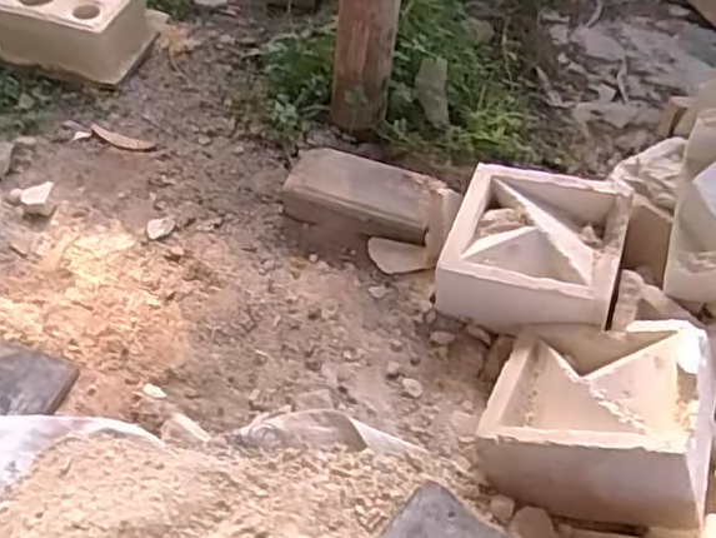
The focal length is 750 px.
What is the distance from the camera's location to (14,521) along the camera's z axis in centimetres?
72.2

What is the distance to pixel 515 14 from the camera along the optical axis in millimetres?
1473

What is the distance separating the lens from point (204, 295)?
96.2 centimetres

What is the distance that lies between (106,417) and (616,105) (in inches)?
39.18

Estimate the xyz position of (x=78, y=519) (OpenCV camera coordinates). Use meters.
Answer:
(-0.260, 0.233, 0.701)

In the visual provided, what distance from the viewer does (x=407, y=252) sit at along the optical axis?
1.00m

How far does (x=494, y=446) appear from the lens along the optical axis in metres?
0.74

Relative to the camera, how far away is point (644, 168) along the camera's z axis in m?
1.00

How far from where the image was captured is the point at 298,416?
0.80 meters

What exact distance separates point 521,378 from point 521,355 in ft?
0.12

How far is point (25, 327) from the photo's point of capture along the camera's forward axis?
2.997 feet

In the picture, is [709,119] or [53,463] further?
[709,119]

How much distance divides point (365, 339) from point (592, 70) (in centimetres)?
78.5

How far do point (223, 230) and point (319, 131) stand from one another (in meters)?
0.25

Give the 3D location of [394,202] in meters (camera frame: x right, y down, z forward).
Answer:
(0.049, -0.091, 1.025)

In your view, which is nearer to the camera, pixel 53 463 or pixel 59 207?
pixel 53 463

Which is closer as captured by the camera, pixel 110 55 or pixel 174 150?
pixel 174 150

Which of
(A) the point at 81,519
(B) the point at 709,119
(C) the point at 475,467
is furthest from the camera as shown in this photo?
(B) the point at 709,119

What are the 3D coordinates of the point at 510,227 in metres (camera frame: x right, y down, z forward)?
(0.192, -0.053, 0.949)

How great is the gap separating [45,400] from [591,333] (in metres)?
0.61

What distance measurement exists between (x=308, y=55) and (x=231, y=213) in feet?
1.08

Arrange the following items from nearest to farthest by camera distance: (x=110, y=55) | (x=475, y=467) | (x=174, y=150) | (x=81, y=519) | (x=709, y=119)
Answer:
(x=81, y=519) < (x=475, y=467) < (x=709, y=119) < (x=174, y=150) < (x=110, y=55)

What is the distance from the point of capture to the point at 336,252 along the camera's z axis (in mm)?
1030
